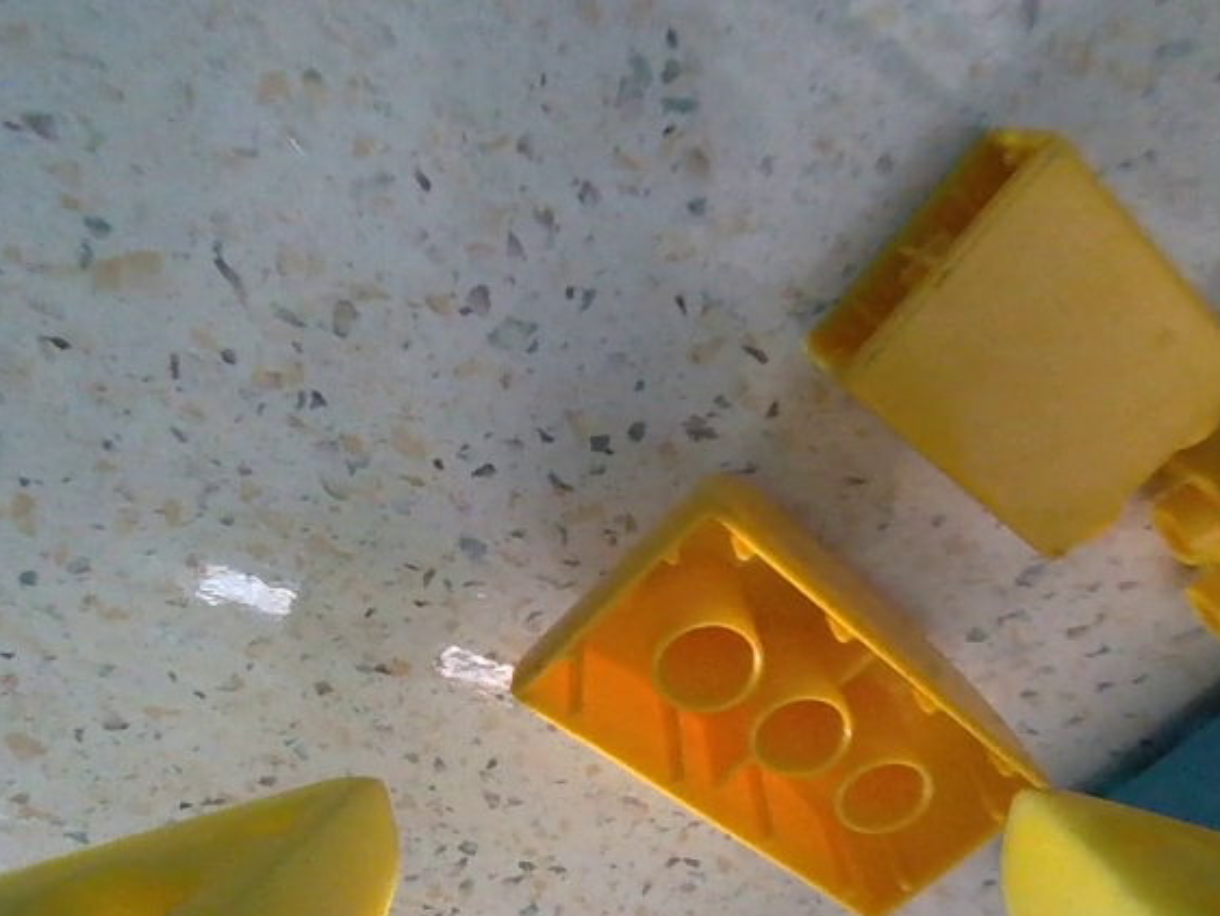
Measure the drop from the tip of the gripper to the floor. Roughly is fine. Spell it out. three centimetres
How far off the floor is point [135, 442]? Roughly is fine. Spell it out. zero centimetres
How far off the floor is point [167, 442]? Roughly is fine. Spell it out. zero centimetres
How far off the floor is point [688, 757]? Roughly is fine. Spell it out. two centimetres
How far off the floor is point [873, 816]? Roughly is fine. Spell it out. two centimetres
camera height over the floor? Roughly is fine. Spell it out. ten centimetres
